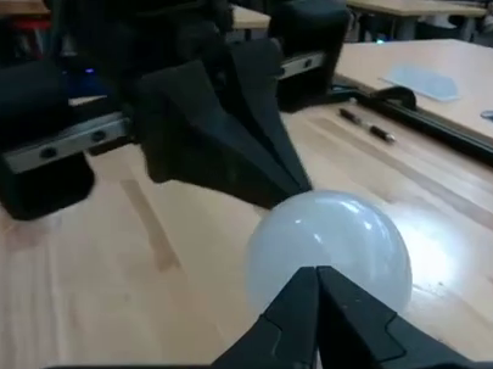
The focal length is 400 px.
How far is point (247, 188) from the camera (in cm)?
16.8
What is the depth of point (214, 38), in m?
0.17
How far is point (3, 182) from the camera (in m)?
0.14
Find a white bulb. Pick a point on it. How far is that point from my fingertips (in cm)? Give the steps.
Where the fingertips would meet: at (329, 284), depth ≈ 10.9 cm
White bulb: at (323, 230), depth ≈ 13.4 cm
Ahead = object depth − fingertip depth = 13.4 − 10.9 = 2.5 cm
Right of the fingertips ≈ 0.0 cm
Down from the fingertips ≈ -1.4 cm
Distance = √(ahead² + right² + down²) = √(2.5² + 0.0² + (-1.4)²) = 2.9 cm
